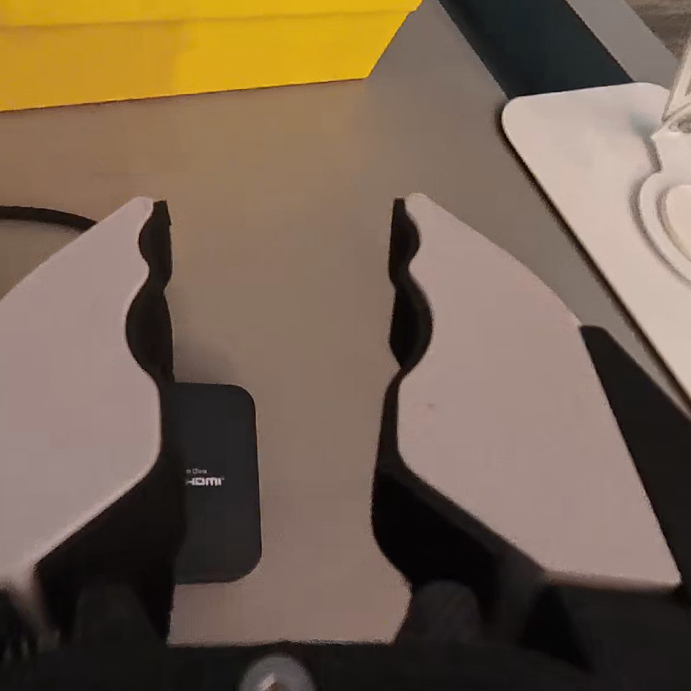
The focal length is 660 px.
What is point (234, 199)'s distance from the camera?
0.282 meters

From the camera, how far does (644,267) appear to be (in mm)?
351

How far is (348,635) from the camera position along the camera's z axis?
229mm

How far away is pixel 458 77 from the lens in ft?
1.231

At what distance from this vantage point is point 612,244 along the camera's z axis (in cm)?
35.1

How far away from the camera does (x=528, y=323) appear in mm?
98

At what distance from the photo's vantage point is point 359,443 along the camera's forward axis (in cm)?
25.6

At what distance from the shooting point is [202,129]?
0.957 feet
